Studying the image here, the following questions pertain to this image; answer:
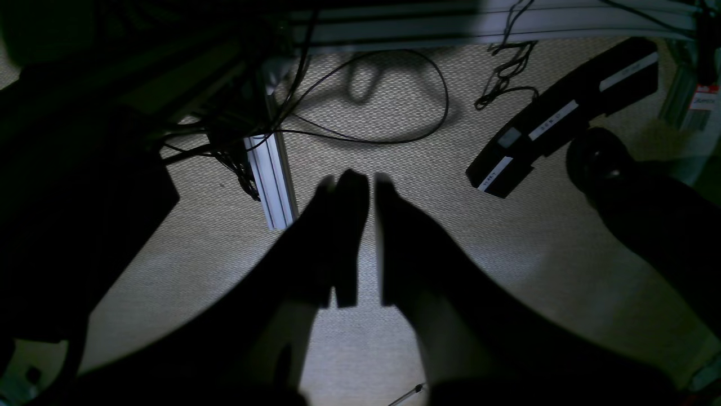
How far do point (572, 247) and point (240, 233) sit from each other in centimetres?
89.6

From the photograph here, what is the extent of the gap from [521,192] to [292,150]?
549mm

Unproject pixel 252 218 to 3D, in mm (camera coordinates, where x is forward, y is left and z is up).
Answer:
(772, 270, -38)

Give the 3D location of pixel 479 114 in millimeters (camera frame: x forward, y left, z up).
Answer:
(640, -246, 185)

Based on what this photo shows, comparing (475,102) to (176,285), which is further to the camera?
(176,285)

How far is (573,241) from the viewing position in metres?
0.835

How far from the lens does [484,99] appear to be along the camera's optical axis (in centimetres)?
62.4

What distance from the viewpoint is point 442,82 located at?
0.601 metres

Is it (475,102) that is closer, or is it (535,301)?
(475,102)

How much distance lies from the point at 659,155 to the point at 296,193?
858 mm

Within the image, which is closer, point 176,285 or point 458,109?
point 458,109

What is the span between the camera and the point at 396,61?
22.71 inches

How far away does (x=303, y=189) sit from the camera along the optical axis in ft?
2.381

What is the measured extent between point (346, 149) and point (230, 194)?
0.992ft

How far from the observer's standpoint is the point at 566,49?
586mm

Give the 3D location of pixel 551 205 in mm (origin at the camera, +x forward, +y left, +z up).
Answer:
(767, -477, -5)

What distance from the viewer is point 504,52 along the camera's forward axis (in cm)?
57.6

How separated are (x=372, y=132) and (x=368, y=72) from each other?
12.1 cm

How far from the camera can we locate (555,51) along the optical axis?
58.6cm

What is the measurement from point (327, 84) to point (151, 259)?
67.2 cm

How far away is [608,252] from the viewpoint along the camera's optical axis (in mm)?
863
